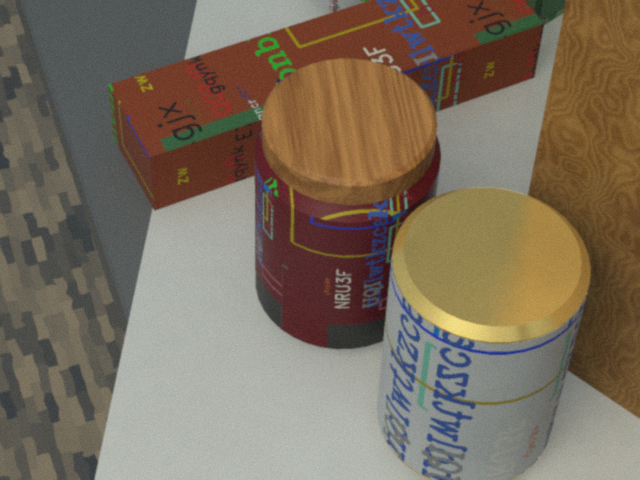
Input: Is the can @ (479, 332) further away from the camera than the box @ (227, 89)? (yes/no)
Output: No.
Input: How far are the can @ (479, 332) and the jar @ (338, 195) from each other?
Output: About 84 mm.
Input: Which is at a greater distance from the camera, the jar @ (338, 195) or the spot at (18, 478)?
Output: The spot at (18, 478).
Input: So how far is the spot at (467, 39) from the box @ (227, 89)?
Output: About 120 mm.
Input: how far is it the spot at (18, 478) to the spot at (280, 341)
Output: About 938 mm.
Input: depth check: the spot at (571, 168) vs the spot at (111, 71), which is farther
Output: The spot at (111, 71).
Input: What's the z-distance of the spot at (156, 79) from the camera?
Output: About 744 mm.
